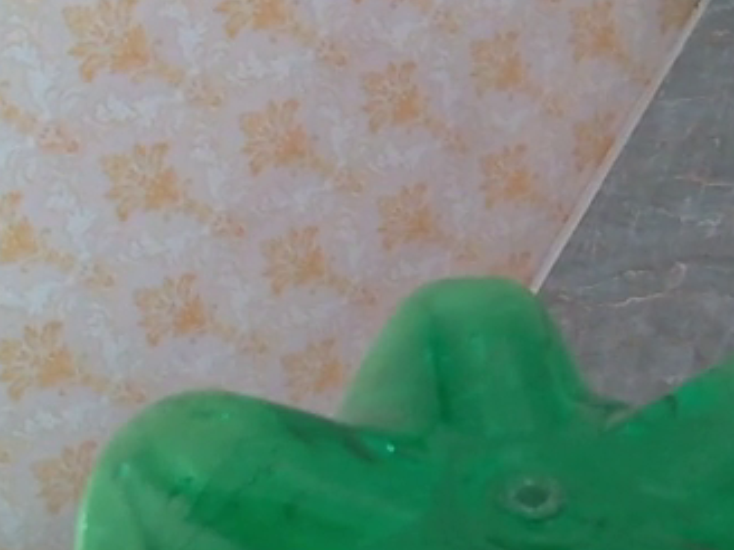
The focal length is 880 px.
more distant: the surface at (585, 452) or the surface at (547, 3) = surface at (547, 3)
deeper object, the surface at (549, 61) vs the surface at (162, 54) = surface at (549, 61)
distance camera to the surface at (126, 370) (cm) = 65.5
